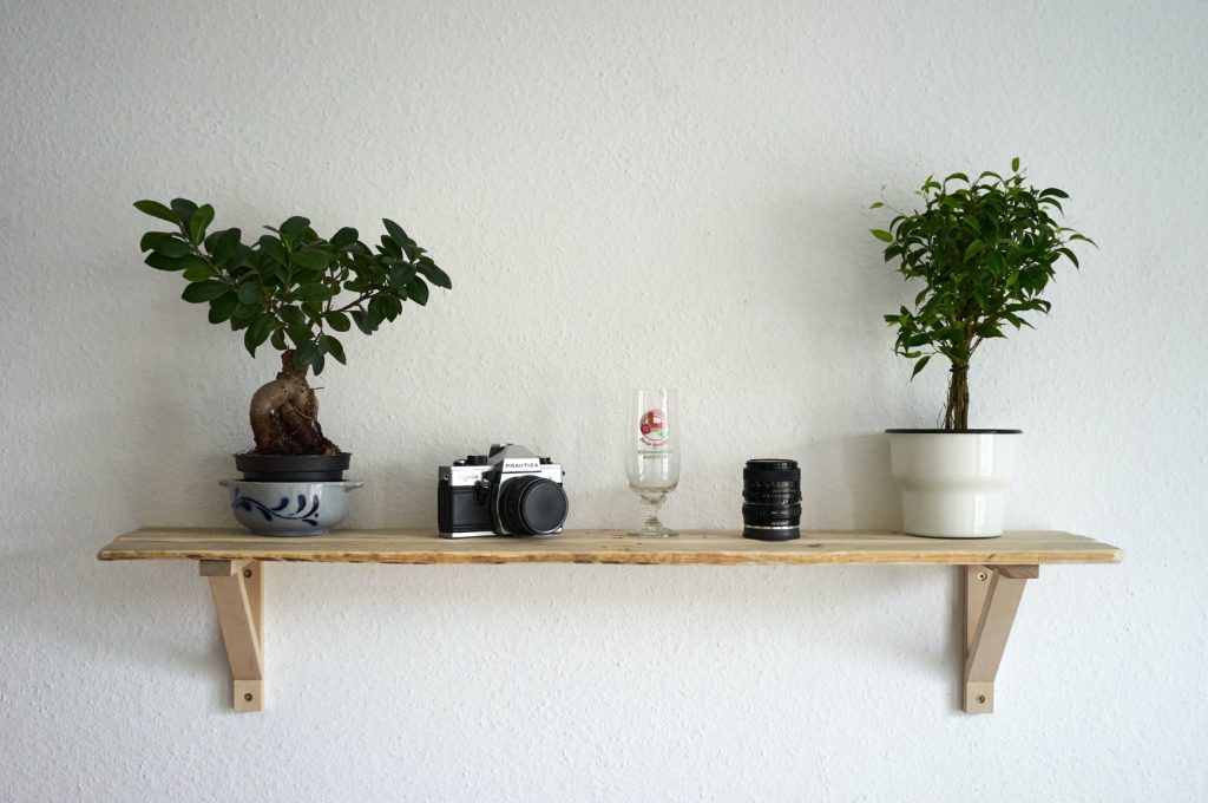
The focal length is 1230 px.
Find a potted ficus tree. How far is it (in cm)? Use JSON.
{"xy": [952, 321], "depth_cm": 139.5}
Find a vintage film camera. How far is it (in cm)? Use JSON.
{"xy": [500, 495], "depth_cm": 134.9}
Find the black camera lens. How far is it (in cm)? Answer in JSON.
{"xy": [772, 500], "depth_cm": 135.6}
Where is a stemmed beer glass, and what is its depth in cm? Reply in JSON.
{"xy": [652, 454], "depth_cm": 137.3}
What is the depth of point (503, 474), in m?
1.352
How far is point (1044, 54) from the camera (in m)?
1.511
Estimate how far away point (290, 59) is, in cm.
147.8
